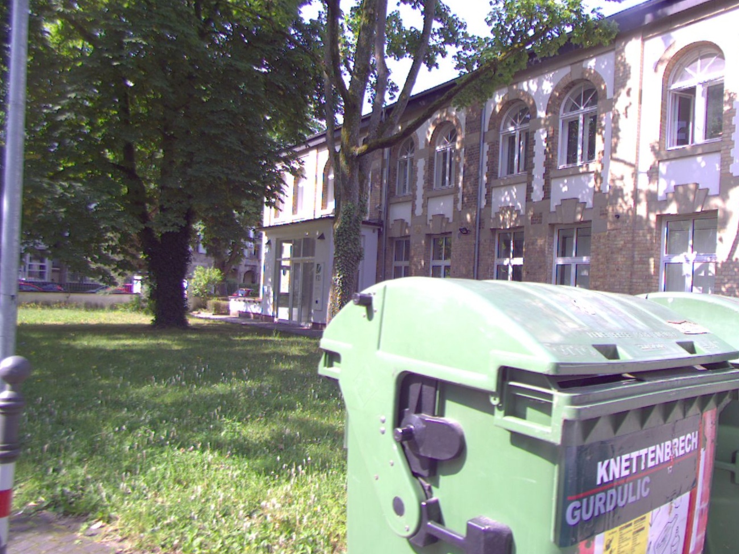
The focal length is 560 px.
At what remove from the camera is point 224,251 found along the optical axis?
23715mm

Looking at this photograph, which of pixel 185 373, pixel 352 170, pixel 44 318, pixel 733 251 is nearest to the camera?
pixel 185 373

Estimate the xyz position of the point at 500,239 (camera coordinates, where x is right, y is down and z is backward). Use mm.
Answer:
(3889, -1060, -16323)

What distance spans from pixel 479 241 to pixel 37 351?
11.4m

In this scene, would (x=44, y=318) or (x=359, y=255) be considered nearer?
(x=359, y=255)

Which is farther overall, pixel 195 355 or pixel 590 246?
pixel 590 246

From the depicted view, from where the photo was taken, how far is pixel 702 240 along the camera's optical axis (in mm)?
11803

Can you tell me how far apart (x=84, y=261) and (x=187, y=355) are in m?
4.81

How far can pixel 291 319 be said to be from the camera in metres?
27.1

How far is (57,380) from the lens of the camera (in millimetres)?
8099

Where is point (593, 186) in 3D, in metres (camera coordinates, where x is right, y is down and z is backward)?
(5.66, -2.20, -13.79)

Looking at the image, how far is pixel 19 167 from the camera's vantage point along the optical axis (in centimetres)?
1341

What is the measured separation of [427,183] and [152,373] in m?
12.7

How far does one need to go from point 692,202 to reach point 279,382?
30.9 feet

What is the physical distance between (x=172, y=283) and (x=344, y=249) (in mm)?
5884

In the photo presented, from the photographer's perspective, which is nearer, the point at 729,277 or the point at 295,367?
the point at 295,367

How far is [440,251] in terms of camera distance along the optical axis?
18.7 meters

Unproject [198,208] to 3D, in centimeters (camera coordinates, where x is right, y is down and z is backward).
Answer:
(-431, -167, -1464)

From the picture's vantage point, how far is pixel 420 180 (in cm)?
2011

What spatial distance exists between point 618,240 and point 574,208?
4.98 ft

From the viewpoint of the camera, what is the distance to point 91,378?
8.25m

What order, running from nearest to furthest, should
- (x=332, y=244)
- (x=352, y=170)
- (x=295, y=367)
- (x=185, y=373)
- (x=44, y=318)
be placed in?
(x=185, y=373), (x=295, y=367), (x=352, y=170), (x=332, y=244), (x=44, y=318)

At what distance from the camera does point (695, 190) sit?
38.1ft
